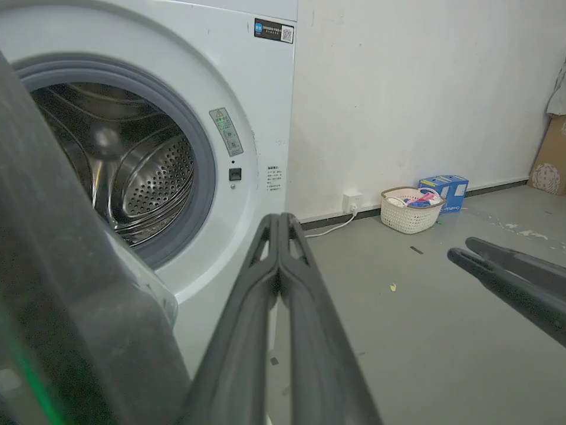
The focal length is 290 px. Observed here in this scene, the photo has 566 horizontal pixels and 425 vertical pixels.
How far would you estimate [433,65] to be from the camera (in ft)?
4.185

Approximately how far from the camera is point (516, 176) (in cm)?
203.1

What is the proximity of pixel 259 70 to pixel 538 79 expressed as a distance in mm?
2124

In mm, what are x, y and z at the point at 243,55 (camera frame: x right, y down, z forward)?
(-58, -228, 411)

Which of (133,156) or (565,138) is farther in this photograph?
(565,138)

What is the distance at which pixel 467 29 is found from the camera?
126.9 cm

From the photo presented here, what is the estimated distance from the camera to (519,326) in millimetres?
861

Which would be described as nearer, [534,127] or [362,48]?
[362,48]

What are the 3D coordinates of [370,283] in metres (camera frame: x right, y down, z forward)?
(0.312, 0.255, 1.035)

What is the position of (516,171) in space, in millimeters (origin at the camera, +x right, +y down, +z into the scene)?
(1679, -294, 2002)

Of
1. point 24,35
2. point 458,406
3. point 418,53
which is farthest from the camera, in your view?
point 418,53

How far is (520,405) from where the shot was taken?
2.094 feet

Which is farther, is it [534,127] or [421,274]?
[534,127]

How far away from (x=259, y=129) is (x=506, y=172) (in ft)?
7.153

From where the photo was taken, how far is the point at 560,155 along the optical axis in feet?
6.191

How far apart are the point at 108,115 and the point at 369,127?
101.5 centimetres

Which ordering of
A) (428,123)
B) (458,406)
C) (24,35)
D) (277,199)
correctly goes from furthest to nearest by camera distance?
1. (428,123)
2. (458,406)
3. (277,199)
4. (24,35)

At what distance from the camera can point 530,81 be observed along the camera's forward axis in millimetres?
1636

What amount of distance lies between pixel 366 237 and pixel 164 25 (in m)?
1.168

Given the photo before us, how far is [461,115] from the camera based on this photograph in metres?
1.499

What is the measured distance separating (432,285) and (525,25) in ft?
4.985

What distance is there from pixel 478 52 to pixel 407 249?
1.054 meters

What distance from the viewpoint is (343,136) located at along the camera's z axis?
1.235m
